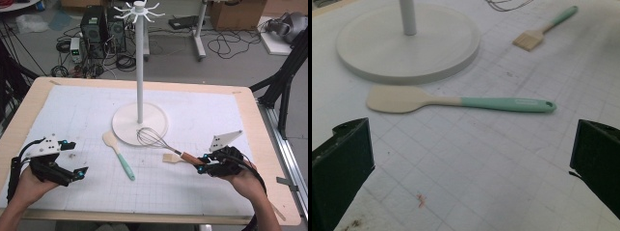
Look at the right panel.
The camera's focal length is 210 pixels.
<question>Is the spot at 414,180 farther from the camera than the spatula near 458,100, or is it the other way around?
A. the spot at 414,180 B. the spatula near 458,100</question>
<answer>B</answer>
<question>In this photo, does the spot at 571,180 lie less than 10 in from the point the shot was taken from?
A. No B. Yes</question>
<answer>B</answer>
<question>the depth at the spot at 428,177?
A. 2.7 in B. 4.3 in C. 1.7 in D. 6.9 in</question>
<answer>D</answer>
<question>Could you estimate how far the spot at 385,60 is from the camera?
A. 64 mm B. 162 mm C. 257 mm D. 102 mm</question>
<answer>C</answer>
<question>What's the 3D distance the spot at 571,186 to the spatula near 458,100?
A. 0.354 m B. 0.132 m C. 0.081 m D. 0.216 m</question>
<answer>B</answer>
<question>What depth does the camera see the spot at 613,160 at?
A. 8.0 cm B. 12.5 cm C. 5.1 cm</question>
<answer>A</answer>
